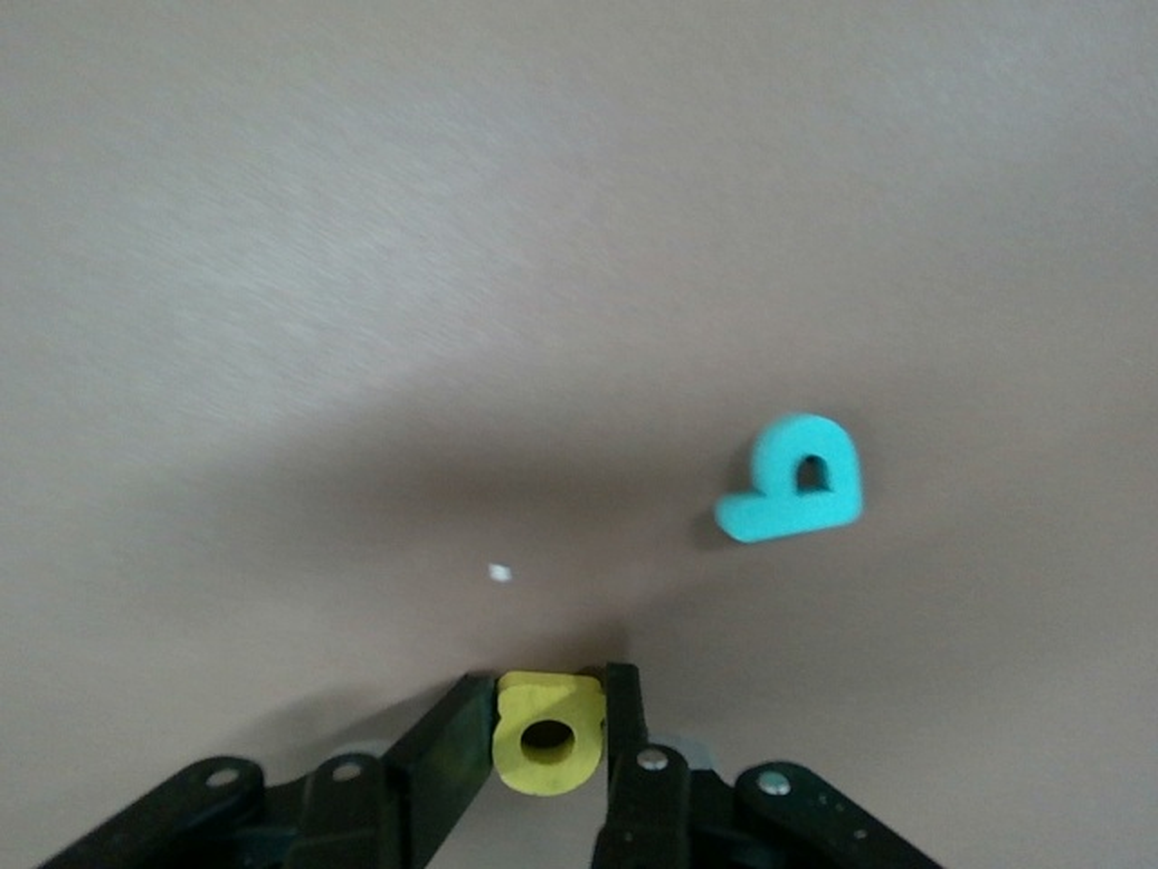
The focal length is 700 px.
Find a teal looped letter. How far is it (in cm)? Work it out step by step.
Pixel: (795, 484)
Edge pixels: (773, 422), (796, 533)
Size in pixels = sqrt((796 - 773)**2 + (533 - 422)**2) = 113 px
True size ~ 2.6 cm
Depth = focal length * true size / size in pixels = 700 * 2.6 / 113 = 16.1 cm
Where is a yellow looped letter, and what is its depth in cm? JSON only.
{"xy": [549, 739], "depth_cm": 15.7}
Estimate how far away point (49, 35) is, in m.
0.13
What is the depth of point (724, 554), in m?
0.16
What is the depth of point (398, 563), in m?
0.15
